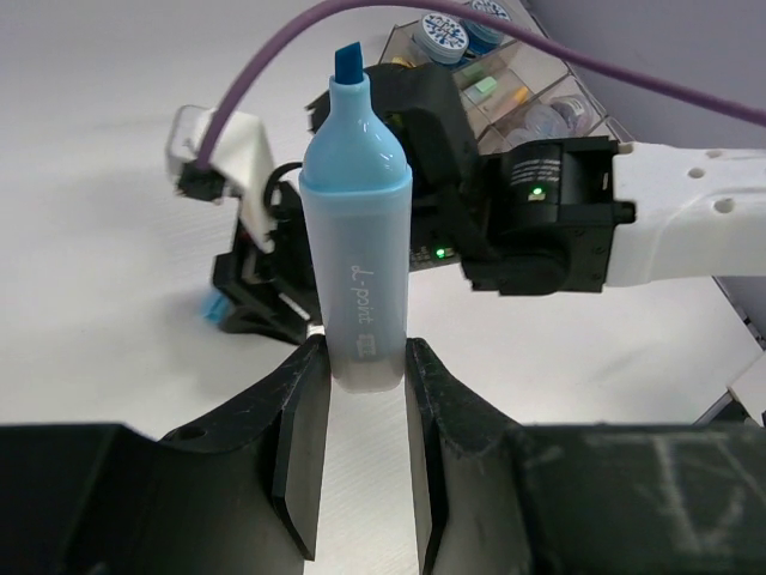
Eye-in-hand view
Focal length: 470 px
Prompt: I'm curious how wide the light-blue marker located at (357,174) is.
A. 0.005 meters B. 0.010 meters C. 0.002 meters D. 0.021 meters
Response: D

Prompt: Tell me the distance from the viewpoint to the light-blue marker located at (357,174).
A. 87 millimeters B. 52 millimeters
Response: A

